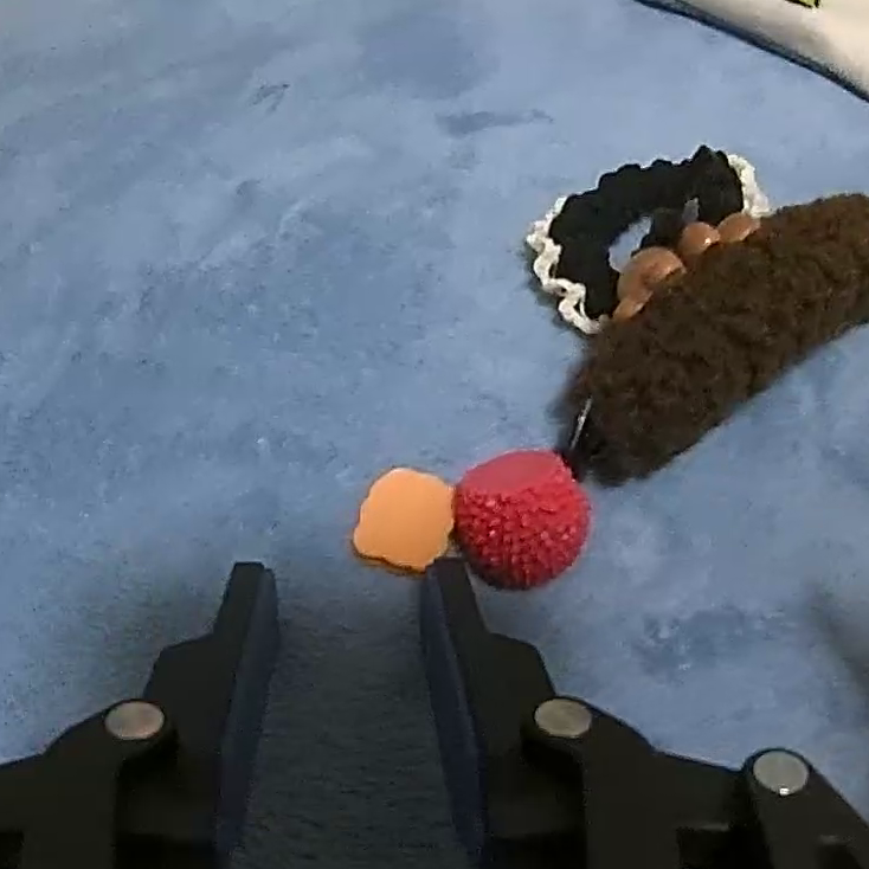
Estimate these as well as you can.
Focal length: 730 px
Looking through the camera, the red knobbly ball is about 12 centimetres away.
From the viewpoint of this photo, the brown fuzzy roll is 13 centimetres away.
